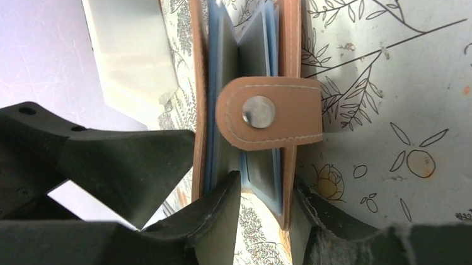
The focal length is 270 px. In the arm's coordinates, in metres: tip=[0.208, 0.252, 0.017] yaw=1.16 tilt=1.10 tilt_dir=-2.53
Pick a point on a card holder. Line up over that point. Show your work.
Card holder: at (290, 94)
Spot straight below the gripper: (263, 178)
Gap right in the image ~ 0.038 m
Gap up in the image ~ 0.054 m
Image right, in the arm's axes = (cos(yaw), sin(yaw)) = (cos(1.16), sin(1.16)) = (0.399, 0.917)
Image up, in the arm's axes = (-sin(yaw), cos(yaw)) = (-0.917, 0.399)
Move = gap right * image right + gap up * image up = 0.038 * (0.399, 0.917) + 0.054 * (-0.917, 0.399) = (-0.034, 0.056) m
Target = tip + move = (0.208, 0.252) + (-0.034, 0.056) = (0.174, 0.308) m
Distance to move = sqrt((-0.034)**2 + 0.056**2) = 0.066 m
Lined up before the move (within 0.02 m)? 0.066 >= 0.02, so no
